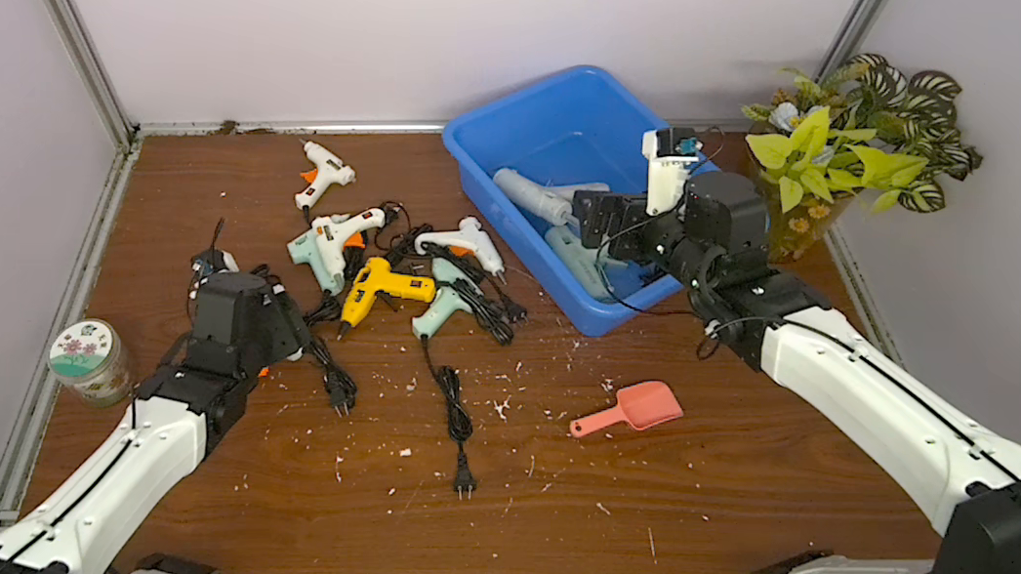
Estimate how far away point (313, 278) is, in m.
1.034
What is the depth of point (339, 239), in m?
1.042
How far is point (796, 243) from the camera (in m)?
1.053
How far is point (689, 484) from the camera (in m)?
0.857
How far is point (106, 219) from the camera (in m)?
1.177
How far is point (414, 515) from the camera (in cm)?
83.8
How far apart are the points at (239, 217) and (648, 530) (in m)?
0.723
